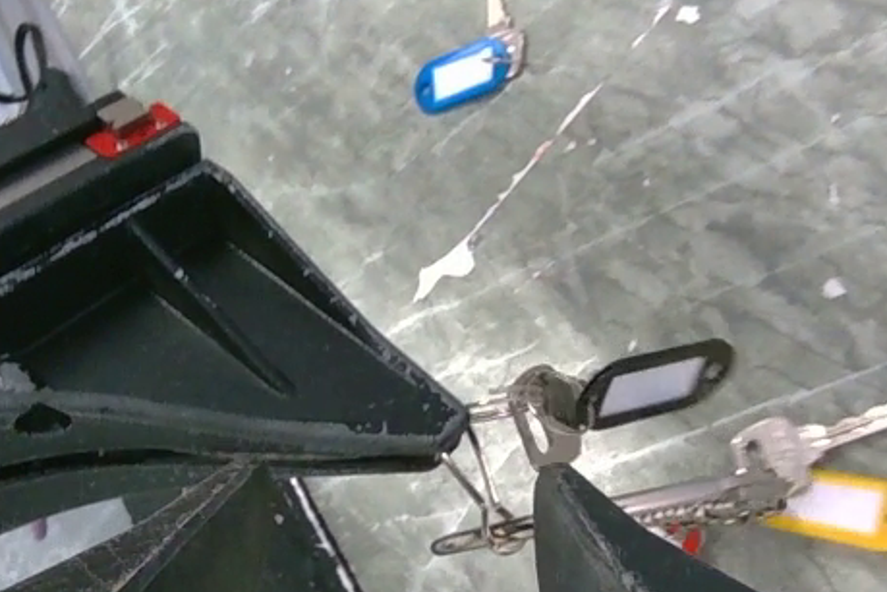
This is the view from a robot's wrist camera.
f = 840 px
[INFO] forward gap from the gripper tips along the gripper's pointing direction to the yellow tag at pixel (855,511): 4.9 cm.
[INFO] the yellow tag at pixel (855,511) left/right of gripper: Right.
